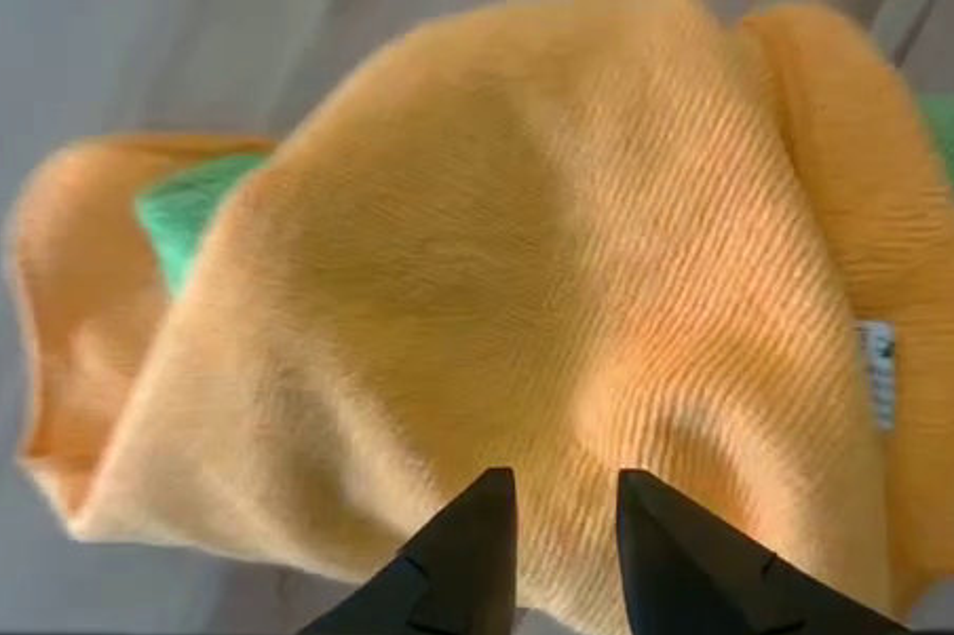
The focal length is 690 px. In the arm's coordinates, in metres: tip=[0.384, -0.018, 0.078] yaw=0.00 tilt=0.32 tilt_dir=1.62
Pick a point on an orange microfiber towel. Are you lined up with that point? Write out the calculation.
Orange microfiber towel: pixel (549, 275)
Where the gripper would land: (564, 475)
Error right in the image: about -0.003 m
Error up in the image: about 0.041 m
Image right, in the arm's axes = (cos(yaw), sin(yaw)) = (cos(0.00), sin(0.00)) = (1.000, 0.000)
Image up, in the arm's axes = (-sin(yaw), cos(yaw)) = (0.000, 1.000)
Move = error right * image right + error up * image up = -0.003 * (1.000, 0.000) + 0.041 * (0.000, 1.000) = (-0.003, 0.041) m
Goal = tip + move = (0.384, -0.018) + (-0.003, 0.041) = (0.381, 0.023) m
Distance to move = sqrt((-0.003)^2 + 0.041^2) = 0.041 m
Lined up (within 0.02 m)? 0.041 >= 0.02, so no
